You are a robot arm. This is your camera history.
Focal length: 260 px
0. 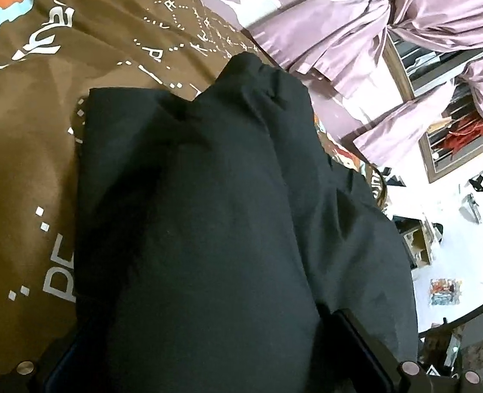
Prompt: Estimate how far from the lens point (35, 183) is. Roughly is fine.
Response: 11 cm.

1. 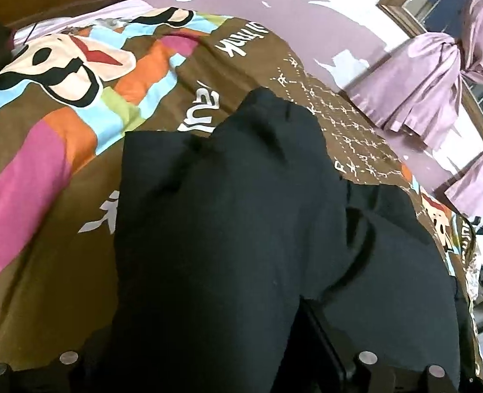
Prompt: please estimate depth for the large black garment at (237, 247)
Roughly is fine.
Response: 10 cm.

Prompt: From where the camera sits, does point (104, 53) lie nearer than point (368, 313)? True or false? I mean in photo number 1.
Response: False.

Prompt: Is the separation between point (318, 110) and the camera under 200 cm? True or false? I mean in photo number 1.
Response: True.

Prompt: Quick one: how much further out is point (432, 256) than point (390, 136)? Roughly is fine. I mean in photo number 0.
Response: 82 cm.

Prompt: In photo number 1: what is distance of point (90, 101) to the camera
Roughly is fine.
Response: 30 cm.

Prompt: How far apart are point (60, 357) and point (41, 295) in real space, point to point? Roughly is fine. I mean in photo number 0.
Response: 4 cm.

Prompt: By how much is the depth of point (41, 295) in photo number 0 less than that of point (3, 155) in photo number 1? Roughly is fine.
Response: 10 cm.

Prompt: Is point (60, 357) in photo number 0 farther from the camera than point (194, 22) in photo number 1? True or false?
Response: False.

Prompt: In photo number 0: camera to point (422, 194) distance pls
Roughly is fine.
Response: 172 cm.

